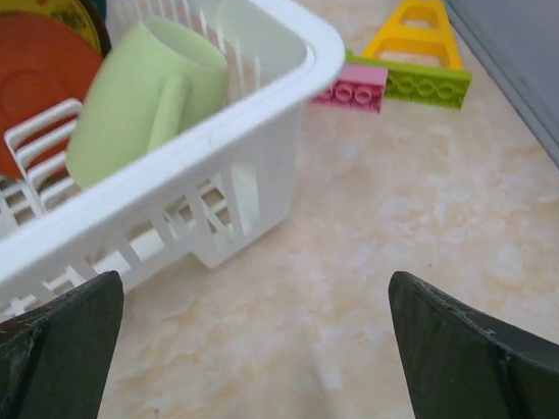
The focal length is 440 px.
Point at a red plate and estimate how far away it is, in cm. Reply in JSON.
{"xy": [17, 63], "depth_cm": 29.9}
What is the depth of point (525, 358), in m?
0.079
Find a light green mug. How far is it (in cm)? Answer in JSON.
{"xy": [161, 81], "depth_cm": 23.5}
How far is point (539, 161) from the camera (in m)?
0.333
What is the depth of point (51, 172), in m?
0.335
